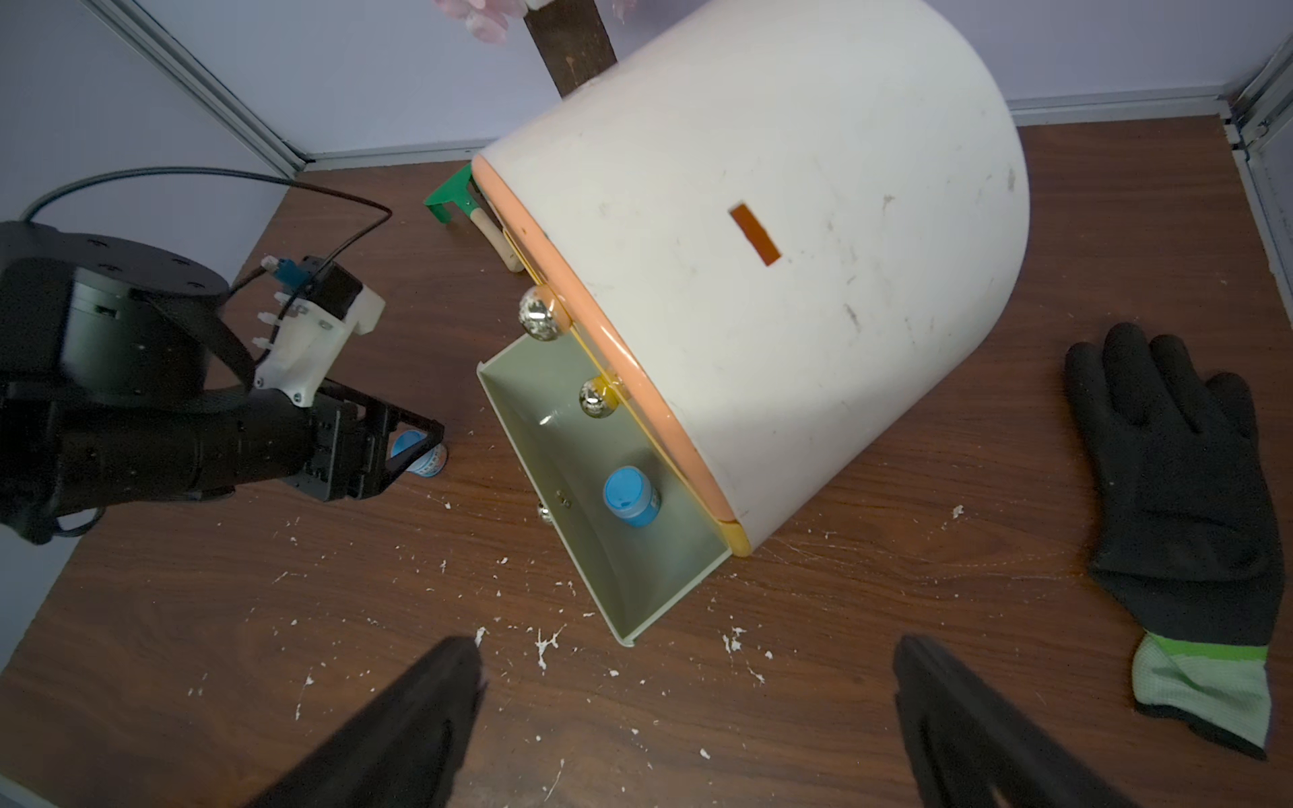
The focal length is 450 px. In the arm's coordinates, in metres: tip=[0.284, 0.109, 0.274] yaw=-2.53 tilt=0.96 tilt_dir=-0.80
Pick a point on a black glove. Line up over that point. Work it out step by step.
Black glove: at (1176, 489)
Where the gripper would land: (748, 660)
Gap right in the picture ≈ 0.281 m
Gap up in the picture ≈ 0.092 m
Picture right, in the arm's axes = (cos(yaw), sin(yaw)) = (cos(-2.53), sin(-2.53)) = (-0.819, -0.574)
Picture up, in the arm's axes = (-sin(yaw), cos(yaw)) = (0.574, -0.819)
Move = gap right × picture right + gap up × picture up = 0.281 × (-0.819, -0.574) + 0.092 × (0.574, -0.819) = (-0.177, -0.237) m
New position = tip + move = (0.284, 0.109) + (-0.177, -0.237) = (0.107, -0.128) m
Distance to move = √((-0.177)² + (-0.237)²) = 0.296 m
Lined up before the move (within 0.02 m)? 0.296 ≥ 0.02, so no
